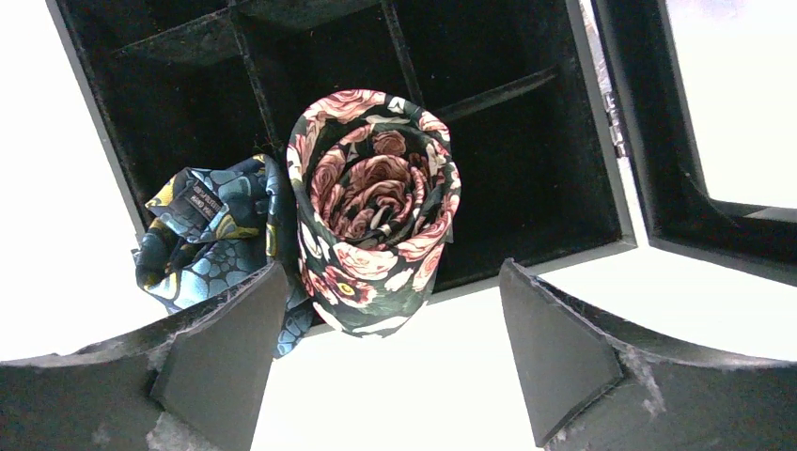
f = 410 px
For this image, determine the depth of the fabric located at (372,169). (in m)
0.211 m.
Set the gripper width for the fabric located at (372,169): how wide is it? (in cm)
6.6 cm.
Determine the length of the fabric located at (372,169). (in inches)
4.4 in.
